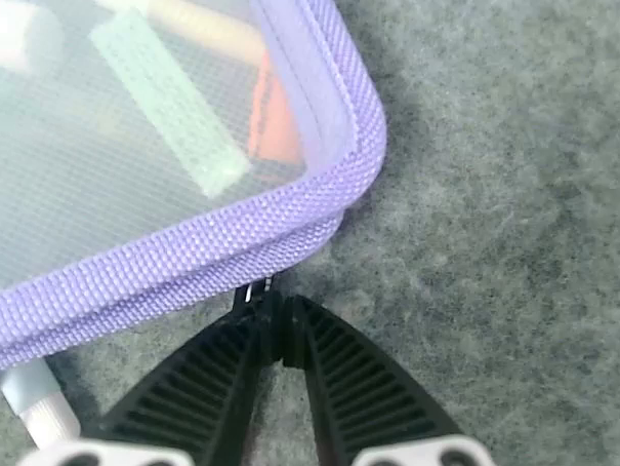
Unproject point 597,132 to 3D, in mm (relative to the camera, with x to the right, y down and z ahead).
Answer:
(89, -31, 142)

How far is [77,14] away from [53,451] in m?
0.128

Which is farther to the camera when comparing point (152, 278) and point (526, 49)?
point (526, 49)

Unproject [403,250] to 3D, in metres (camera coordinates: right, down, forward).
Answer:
(0.028, 0.005, 0.139)

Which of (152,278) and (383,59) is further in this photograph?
(383,59)

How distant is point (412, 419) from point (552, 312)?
75 mm

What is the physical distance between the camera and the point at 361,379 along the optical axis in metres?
0.096

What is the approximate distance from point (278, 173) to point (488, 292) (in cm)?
7.1

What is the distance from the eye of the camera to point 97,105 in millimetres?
135

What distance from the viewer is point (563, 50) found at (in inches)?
5.71

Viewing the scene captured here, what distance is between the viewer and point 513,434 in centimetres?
13.3

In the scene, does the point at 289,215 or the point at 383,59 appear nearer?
the point at 289,215

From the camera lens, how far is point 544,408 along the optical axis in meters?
0.133

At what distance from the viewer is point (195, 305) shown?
13.8cm

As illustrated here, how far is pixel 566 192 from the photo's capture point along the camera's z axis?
0.140 metres

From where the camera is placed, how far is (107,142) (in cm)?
13.4

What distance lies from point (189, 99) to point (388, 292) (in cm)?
8.1

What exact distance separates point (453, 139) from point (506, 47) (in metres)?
0.035

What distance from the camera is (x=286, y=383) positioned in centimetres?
13.5

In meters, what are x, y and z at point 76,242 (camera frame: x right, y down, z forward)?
(-0.064, 0.003, 0.130)

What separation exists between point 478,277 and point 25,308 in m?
0.116
